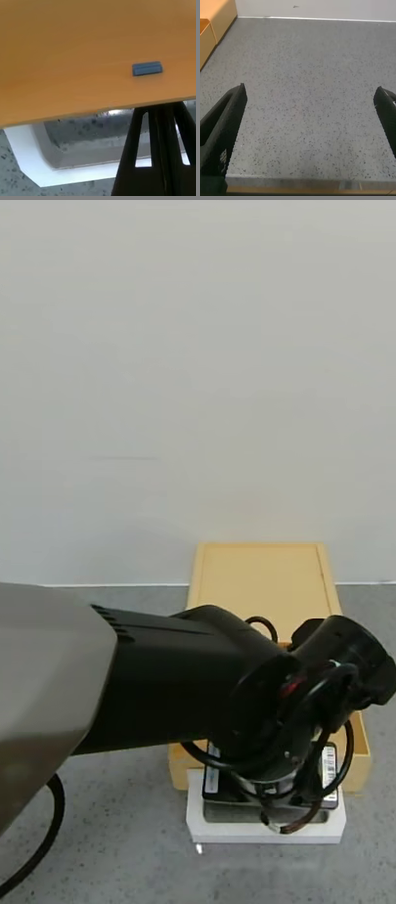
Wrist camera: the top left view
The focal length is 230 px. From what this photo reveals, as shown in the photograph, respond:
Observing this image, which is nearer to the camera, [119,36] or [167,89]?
[167,89]

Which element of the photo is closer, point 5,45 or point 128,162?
point 128,162

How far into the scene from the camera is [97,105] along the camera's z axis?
85mm

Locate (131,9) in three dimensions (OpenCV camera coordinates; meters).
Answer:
(0.019, -0.049, 0.127)

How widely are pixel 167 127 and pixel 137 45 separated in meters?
0.056

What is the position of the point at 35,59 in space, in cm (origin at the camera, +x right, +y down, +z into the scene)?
(-3.5, -2.2, 13.9)

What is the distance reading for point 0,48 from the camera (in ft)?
0.456

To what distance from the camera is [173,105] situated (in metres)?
0.106

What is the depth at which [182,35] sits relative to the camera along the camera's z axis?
125 mm

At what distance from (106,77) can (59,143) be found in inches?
3.00

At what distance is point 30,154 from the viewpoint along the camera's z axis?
0.481 ft

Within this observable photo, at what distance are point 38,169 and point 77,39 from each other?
0.083 metres

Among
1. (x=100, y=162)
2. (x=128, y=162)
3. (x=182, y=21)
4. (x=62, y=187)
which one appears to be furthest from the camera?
(x=62, y=187)

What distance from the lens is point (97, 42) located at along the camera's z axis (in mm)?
133

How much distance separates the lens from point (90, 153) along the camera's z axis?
0.160 m

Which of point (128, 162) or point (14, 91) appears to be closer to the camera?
point (128, 162)

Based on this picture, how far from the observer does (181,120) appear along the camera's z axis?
0.326 feet

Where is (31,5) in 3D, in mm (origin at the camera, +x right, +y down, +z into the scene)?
(-35, -50, 132)

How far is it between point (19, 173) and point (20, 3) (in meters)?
0.118

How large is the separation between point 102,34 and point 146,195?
91 millimetres

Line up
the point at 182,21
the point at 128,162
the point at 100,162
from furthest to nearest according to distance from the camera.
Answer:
1. the point at 100,162
2. the point at 182,21
3. the point at 128,162

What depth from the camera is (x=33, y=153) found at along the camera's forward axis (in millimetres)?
146

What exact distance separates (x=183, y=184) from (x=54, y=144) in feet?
0.376
